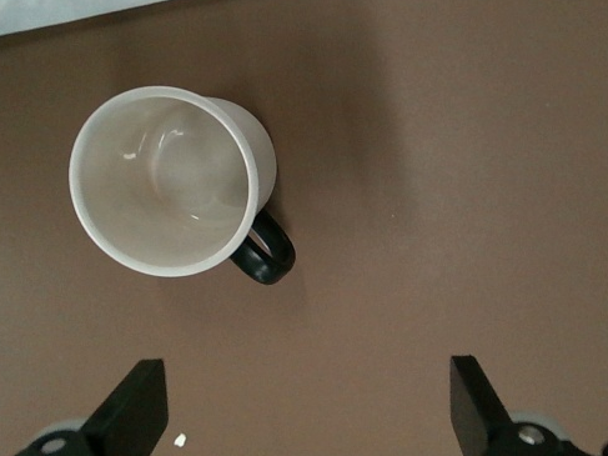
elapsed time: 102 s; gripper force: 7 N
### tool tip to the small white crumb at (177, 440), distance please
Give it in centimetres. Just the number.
25.1

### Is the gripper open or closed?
The gripper is open, with its two fingers spread apart.

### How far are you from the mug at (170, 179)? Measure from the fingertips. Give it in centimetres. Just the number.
20.1

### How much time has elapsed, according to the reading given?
102 s

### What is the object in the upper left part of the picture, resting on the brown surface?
It is a white mug with a black handle.

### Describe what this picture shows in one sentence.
A white mug with a black handle sits on a plain brown surface, seen from above, with two dark gripper fingers at the bottom edge and a small white speck near the left one.

